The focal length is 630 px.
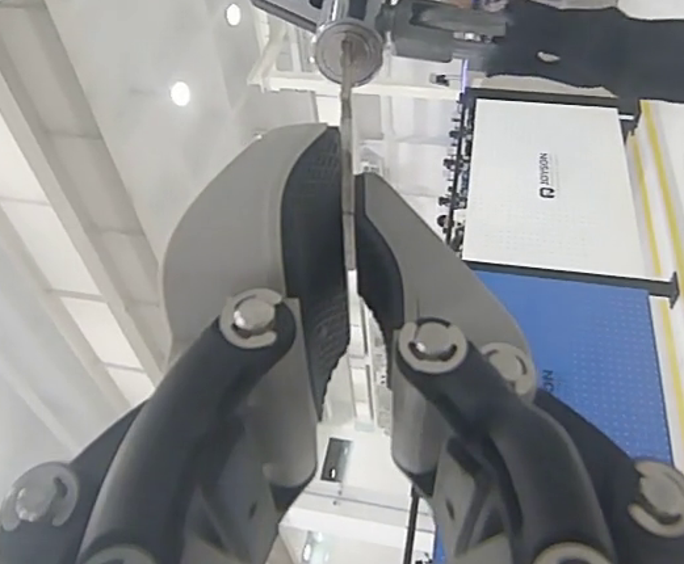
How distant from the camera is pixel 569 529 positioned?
0.232 feet

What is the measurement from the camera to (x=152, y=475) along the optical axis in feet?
0.256

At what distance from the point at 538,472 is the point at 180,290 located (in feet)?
0.189

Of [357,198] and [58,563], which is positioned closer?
[58,563]

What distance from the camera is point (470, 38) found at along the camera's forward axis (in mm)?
162

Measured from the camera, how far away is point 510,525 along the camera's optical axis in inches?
2.95

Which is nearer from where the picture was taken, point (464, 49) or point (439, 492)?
point (439, 492)

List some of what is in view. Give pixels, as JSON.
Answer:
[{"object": "silver lock cylinder", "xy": [348, 51]}]

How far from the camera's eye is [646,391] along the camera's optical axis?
115.57 inches

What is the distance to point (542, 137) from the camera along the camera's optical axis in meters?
3.665

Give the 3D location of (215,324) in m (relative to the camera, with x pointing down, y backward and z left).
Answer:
(0.006, -0.092, 0.018)

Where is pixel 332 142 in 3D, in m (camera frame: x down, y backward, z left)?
(-0.027, -0.119, 0.002)

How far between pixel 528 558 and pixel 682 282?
339.1 centimetres

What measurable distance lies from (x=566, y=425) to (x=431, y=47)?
11.5 centimetres

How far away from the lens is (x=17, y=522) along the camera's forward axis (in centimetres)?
7.8

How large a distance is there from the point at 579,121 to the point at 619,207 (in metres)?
0.607

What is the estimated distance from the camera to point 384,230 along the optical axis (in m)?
0.106

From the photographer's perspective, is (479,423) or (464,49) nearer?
(479,423)
